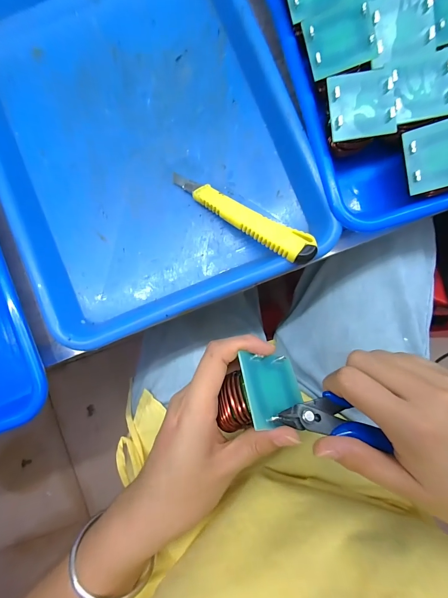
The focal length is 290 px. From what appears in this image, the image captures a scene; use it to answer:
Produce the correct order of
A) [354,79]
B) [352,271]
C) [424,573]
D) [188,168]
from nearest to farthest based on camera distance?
[424,573]
[354,79]
[188,168]
[352,271]

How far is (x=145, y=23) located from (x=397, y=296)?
36.3 centimetres

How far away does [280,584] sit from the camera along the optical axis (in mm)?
149

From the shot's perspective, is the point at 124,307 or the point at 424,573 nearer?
the point at 424,573

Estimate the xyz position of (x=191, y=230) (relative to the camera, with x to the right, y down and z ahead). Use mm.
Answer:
(-29, -60, 256)

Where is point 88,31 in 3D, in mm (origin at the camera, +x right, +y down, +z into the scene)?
(-125, -247, 266)

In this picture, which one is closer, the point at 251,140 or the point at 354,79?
the point at 354,79

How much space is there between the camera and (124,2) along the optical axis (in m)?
0.267

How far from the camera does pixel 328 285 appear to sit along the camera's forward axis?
35.6cm

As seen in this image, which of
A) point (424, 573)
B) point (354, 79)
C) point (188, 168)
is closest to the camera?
point (424, 573)

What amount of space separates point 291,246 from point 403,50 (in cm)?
16.8

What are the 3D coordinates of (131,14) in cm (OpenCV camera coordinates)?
(-8.5, -26.2, 26.6)

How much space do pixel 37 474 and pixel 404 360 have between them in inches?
49.56

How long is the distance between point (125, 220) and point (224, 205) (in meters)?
0.091

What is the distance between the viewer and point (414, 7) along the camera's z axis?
212 millimetres

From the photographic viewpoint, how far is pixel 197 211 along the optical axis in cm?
25.6

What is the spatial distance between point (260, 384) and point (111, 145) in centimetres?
24.5

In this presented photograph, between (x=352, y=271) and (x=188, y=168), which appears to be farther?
(x=352, y=271)

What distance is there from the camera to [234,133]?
26.1 centimetres

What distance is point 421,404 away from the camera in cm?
14.8

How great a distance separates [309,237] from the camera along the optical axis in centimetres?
22.1

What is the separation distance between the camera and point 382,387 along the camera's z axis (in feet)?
0.523

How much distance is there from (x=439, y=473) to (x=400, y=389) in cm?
4.0
